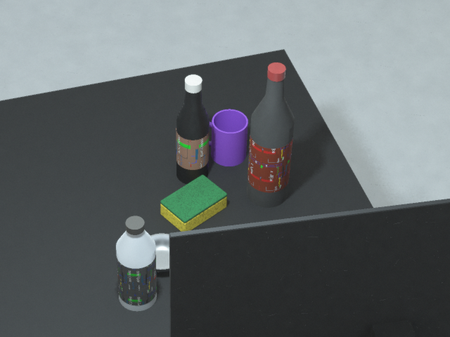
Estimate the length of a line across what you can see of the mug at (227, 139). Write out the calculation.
Actual span: about 10.7 cm
Edge pixels: (227, 166), (229, 110)
Apparent span = sqrt((229 - 227)^2 + (166 - 110)^2) = 56 px
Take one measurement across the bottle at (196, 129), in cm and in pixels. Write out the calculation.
Actual span: about 5.8 cm
Edge pixels: (176, 129), (209, 129)
Apparent span = 209 - 176 = 33 px
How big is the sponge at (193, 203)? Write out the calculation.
Actual span: about 11.0 cm
Edge pixels: (168, 220), (218, 187)
Apparent span = sqrt((218 - 168)^2 + (220 - 187)^2) = 60 px
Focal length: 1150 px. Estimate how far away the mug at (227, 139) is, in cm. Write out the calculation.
Distance = focal length * actual span / apparent span = 1150 * 10.7 / 56 = 219.7 cm
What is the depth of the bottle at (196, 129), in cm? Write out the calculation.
Distance = focal length * actual span / apparent span = 1150 * 5.8 / 33 = 202.1 cm
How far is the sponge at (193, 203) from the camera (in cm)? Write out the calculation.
Distance = focal length * actual span / apparent span = 1150 * 11.0 / 60 = 210.8 cm
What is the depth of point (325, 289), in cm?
151.1
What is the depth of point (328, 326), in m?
1.57
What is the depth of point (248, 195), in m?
2.13
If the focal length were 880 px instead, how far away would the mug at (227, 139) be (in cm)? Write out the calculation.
Distance = focal length * actual span / apparent span = 880 * 10.7 / 56 = 168.1 cm
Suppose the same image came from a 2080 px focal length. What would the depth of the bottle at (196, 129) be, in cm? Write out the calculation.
Distance = focal length * actual span / apparent span = 2080 * 5.8 / 33 = 365.6 cm
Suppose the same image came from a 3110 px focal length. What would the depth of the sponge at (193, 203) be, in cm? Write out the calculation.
Distance = focal length * actual span / apparent span = 3110 * 11.0 / 60 = 570.2 cm
